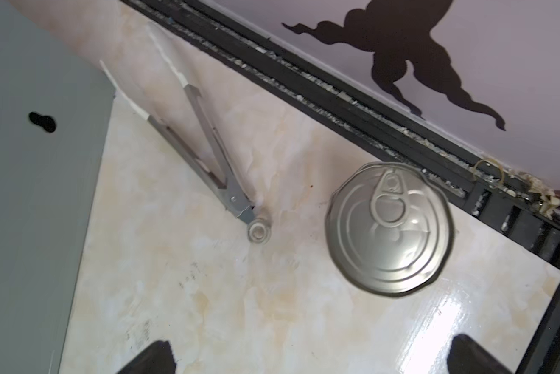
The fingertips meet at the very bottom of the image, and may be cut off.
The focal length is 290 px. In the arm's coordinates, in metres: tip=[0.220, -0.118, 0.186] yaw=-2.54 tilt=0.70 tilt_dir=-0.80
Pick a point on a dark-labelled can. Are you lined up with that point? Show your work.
Dark-labelled can: at (390, 227)
Going straight down, the gripper lands at: (333, 289)
Gap right in the image ≈ 0.039 m
Gap up in the image ≈ 0.043 m
Image right, in the arm's axes = (cos(yaw), sin(yaw)) = (cos(-2.54), sin(-2.54)) = (-0.824, -0.566)
Image up, in the arm's axes = (-sin(yaw), cos(yaw)) = (0.566, -0.824)
Move = gap right * image right + gap up * image up = 0.039 * (-0.824, -0.566) + 0.043 * (0.566, -0.824) = (-0.008, -0.058) m
Goal = tip + move = (0.220, -0.118) + (-0.008, -0.058) = (0.212, -0.176) m
Length of the move = sqrt((-0.008)^2 + (-0.058)^2) = 0.059 m
Lined up (within 0.02 m)? 0.059 >= 0.02, so no
